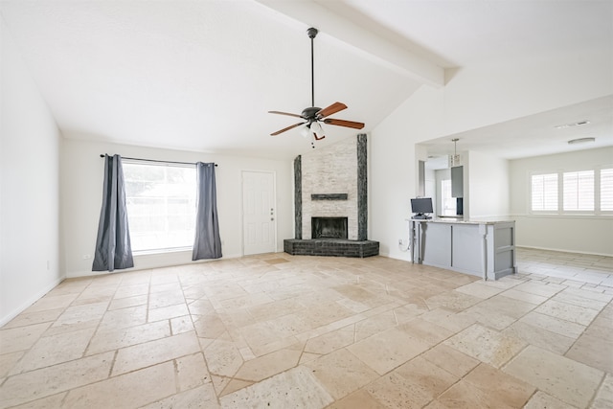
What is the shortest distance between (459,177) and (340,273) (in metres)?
4.20

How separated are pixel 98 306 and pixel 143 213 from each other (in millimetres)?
2371

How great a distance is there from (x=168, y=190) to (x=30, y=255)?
2443 mm

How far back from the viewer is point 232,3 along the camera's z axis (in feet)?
8.39

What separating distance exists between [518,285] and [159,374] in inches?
178

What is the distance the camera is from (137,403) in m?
1.53

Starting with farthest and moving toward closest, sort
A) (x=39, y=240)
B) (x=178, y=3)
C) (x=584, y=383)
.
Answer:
1. (x=39, y=240)
2. (x=178, y=3)
3. (x=584, y=383)

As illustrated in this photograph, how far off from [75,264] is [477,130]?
7299 millimetres

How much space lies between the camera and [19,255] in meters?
2.91

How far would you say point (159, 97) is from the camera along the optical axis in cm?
365

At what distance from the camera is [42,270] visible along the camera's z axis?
3.48 metres

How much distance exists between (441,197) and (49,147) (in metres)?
10.2

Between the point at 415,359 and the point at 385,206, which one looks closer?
the point at 415,359

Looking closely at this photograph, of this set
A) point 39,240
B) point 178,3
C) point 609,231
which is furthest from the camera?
point 609,231

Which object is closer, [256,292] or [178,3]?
[178,3]

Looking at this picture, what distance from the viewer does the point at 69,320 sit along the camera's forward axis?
8.95ft

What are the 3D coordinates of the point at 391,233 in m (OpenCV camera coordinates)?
(1.90, 0.64, 5.59)

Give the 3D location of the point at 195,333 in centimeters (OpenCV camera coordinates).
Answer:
(-106, 124, 240)

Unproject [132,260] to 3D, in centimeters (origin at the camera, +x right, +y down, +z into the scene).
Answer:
(-331, 106, 476)

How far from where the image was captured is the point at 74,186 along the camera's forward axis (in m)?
4.40

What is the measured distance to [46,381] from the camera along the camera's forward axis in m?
1.76

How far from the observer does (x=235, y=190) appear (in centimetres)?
597

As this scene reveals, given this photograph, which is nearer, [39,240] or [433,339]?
[433,339]
